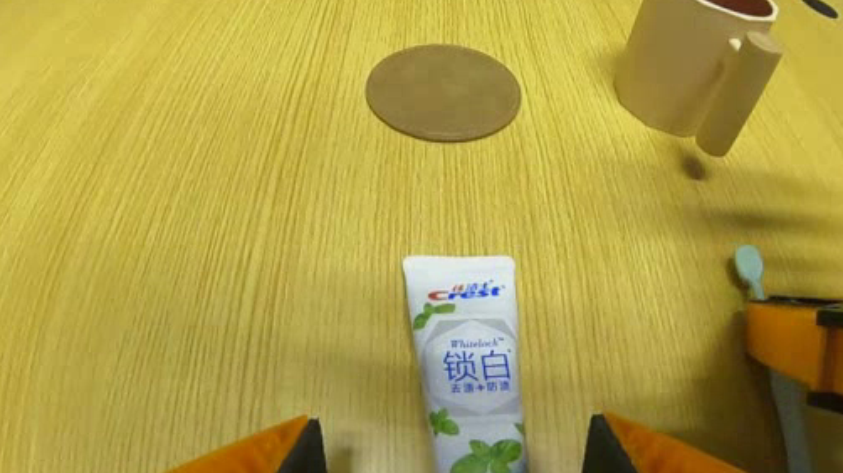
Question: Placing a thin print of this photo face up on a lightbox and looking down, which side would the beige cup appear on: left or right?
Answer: Right.

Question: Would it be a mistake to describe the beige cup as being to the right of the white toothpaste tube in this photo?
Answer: No.

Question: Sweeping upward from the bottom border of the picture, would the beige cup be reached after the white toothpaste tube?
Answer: Yes.

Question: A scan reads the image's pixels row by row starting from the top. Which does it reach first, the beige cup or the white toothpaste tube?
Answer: The beige cup.

